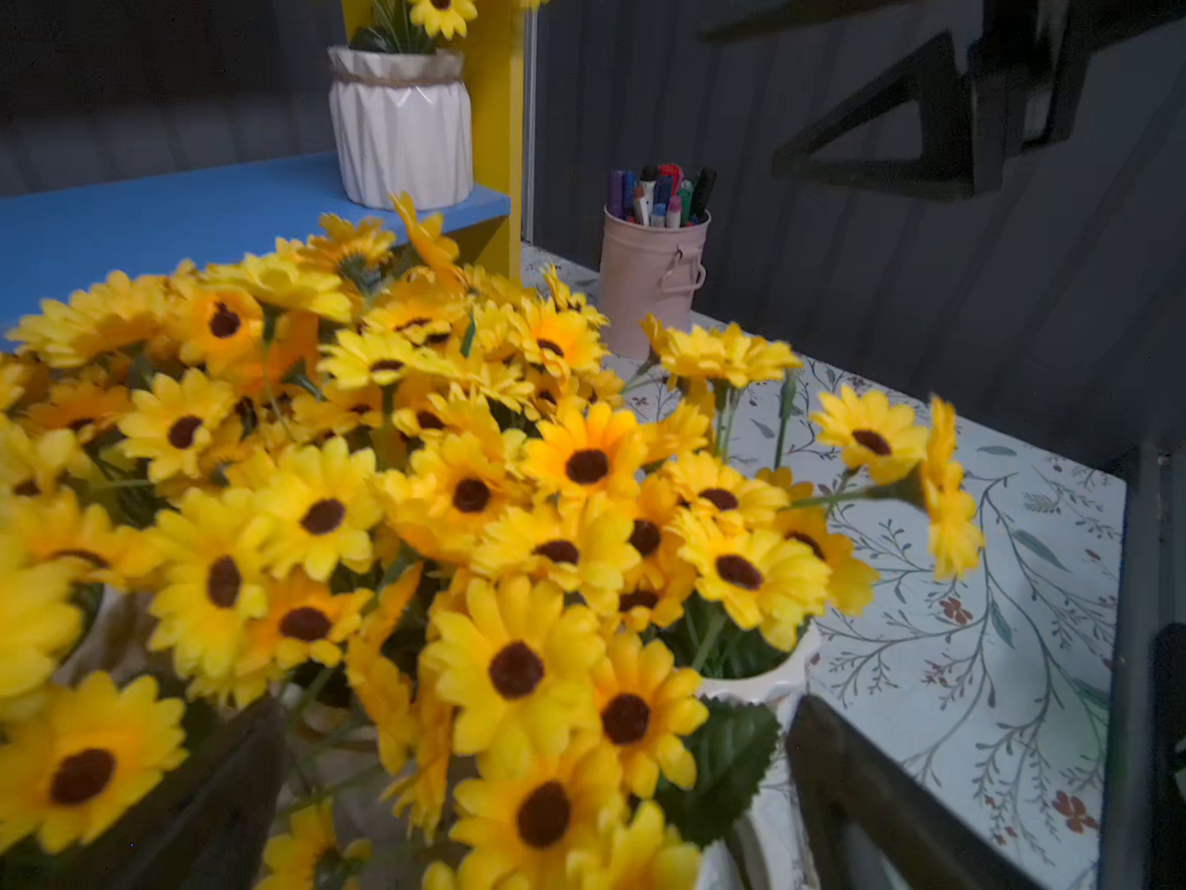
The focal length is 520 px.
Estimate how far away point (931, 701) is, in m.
0.254
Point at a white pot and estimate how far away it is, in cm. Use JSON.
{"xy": [398, 98], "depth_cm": 30.7}
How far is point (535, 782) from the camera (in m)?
0.103
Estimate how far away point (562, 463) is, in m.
0.145
